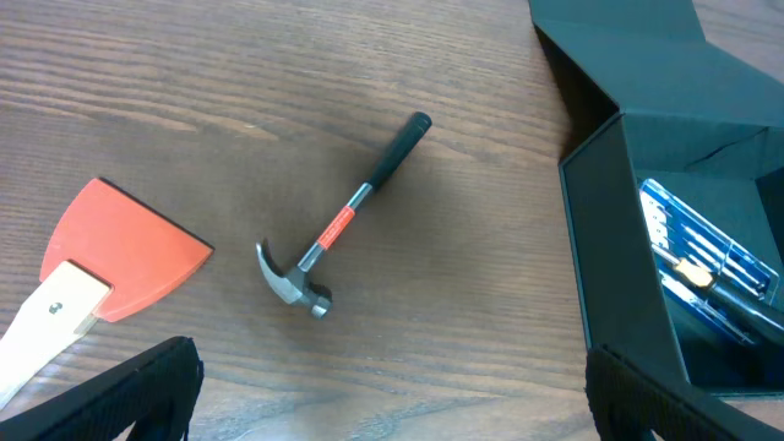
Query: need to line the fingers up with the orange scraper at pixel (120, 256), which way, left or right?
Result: left
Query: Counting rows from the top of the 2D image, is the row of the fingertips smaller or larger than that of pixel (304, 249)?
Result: larger
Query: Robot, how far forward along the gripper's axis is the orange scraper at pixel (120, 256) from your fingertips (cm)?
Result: approximately 14.8cm
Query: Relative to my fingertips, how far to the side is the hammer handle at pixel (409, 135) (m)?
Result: right by 0.012m
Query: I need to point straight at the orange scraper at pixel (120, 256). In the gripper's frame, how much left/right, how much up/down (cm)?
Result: left by 17.7cm and down by 6.1cm
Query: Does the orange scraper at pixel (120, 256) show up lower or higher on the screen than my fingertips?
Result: higher
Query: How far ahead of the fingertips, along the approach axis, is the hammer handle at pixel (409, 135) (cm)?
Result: approximately 25.0cm
